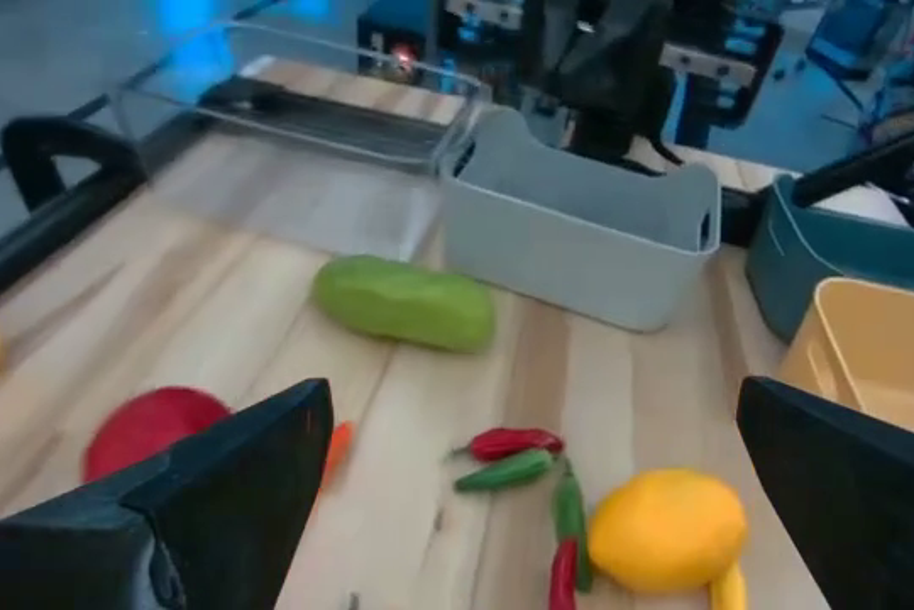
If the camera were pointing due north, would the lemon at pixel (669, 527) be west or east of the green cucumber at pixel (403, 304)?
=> East
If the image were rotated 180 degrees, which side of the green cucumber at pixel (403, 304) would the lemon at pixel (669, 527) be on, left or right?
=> Left
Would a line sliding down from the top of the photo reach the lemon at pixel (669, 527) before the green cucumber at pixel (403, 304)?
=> No
